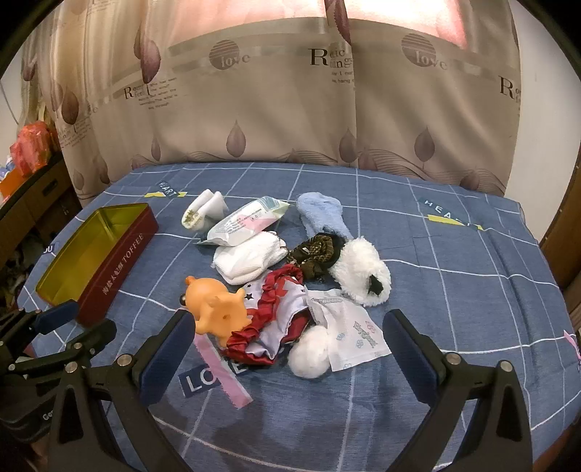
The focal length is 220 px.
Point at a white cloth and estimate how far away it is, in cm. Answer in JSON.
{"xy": [243, 263], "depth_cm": 24.3}
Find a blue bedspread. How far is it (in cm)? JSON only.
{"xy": [471, 310], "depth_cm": 20.7}
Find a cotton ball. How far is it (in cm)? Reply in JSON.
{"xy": [309, 354], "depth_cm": 16.2}
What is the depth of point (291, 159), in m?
0.501
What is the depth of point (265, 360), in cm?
16.6
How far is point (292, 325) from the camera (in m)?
0.190
